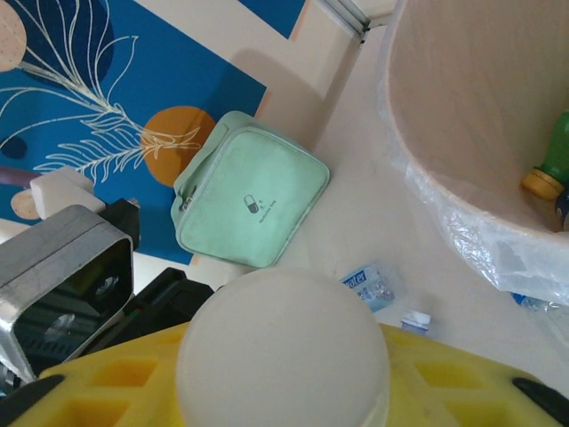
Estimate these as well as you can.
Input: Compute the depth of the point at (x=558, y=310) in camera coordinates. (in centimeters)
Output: 35.1 cm
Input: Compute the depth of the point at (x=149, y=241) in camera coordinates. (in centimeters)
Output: 68.7 cm
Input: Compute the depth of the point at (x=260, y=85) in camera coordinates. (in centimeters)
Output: 72.0 cm
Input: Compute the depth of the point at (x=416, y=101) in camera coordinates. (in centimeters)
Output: 22.9 cm
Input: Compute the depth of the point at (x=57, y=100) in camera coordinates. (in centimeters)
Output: 55.0 cm
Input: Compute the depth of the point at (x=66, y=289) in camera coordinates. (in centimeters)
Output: 11.1 cm
